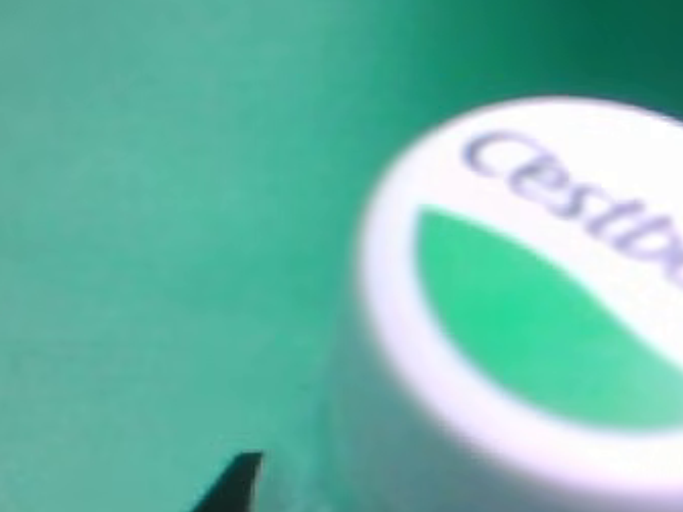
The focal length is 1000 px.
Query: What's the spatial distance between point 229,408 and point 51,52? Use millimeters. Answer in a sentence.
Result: The vector from point 229,408 to point 51,52 has a length of 147 millimeters.
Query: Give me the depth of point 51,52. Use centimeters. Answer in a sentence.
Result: Point 51,52 appears at a camera distance of 33.9 centimeters.
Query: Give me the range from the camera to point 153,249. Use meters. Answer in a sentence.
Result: Point 153,249 appears at a camera distance of 0.291 meters.
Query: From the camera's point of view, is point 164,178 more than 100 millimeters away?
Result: Yes.
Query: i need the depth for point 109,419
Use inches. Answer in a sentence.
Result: Looking through the camera, point 109,419 is about 10.1 inches away.
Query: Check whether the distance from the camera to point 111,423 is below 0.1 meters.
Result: No.
